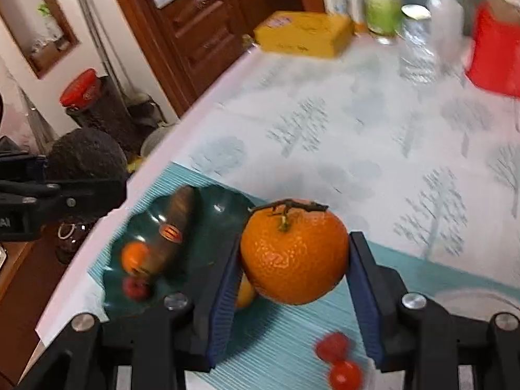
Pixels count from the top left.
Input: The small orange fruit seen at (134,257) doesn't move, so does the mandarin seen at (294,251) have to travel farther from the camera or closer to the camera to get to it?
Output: Farther.
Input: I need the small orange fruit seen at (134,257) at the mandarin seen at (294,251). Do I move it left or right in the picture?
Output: Right.
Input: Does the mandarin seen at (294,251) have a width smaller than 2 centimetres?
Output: No.
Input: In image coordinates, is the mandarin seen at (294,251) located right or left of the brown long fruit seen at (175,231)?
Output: Right.
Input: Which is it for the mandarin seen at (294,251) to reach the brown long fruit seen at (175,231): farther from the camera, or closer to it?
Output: Farther.
